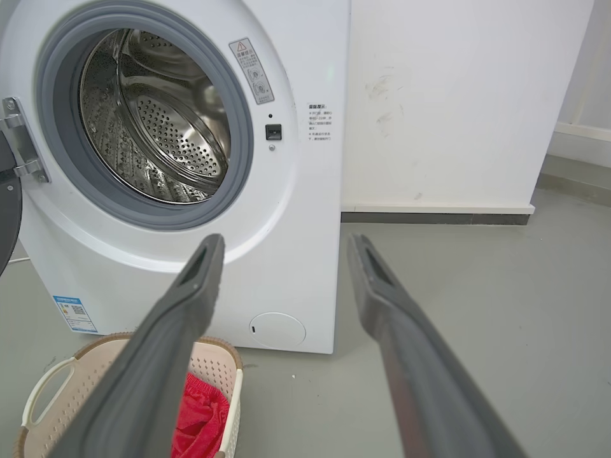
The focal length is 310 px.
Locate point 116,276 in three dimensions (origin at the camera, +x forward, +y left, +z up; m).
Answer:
(0.579, 0.367, -0.092)

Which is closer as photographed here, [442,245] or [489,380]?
[489,380]

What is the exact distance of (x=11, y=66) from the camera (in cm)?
41.2

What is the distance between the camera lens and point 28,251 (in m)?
0.561

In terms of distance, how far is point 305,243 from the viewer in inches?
20.05

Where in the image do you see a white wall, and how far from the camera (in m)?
[447,102], 0.936 m

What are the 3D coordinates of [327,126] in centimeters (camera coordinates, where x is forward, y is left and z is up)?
(41.1, -2.7, 13.2)

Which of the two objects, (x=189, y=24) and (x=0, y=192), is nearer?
(x=189, y=24)

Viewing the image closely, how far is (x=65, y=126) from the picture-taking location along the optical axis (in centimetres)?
47.3

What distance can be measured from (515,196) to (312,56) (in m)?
0.982

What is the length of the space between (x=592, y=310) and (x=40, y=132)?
47.78 inches

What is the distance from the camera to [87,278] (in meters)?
0.590

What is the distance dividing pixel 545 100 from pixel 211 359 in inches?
43.12

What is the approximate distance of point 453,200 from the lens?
1090 mm

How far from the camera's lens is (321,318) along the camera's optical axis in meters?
0.600

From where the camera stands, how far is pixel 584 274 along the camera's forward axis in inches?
35.45

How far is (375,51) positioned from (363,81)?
0.260 ft

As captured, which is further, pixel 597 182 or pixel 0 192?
pixel 597 182
